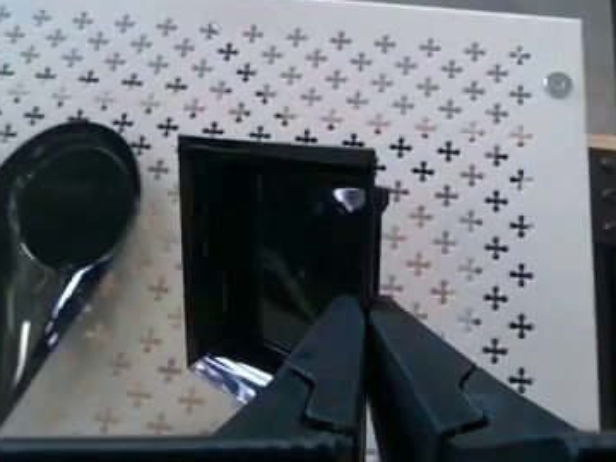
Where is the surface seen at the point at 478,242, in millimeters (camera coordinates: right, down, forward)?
(54, 3, 176)

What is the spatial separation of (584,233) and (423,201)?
0.170ft

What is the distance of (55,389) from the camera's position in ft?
0.55

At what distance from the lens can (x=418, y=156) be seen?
18.5 cm

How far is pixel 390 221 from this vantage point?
179 millimetres

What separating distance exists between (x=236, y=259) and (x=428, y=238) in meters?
0.07

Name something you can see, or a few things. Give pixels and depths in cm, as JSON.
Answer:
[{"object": "square black mini plate", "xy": [272, 240], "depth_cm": 12.6}, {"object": "teardrop plate", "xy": [57, 259], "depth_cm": 16.4}]

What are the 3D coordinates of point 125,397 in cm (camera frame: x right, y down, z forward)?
(-5.5, 5.0, 16.6)

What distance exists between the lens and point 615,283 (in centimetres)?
30.9

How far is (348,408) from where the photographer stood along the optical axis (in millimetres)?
63

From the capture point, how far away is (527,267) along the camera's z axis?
0.566ft

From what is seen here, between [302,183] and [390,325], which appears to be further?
[302,183]

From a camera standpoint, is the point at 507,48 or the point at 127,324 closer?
the point at 127,324

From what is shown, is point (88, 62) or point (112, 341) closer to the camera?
point (112, 341)

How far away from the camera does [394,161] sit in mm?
185

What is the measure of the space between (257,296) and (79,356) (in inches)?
2.91

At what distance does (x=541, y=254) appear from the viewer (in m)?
0.17

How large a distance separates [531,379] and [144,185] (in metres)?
0.14
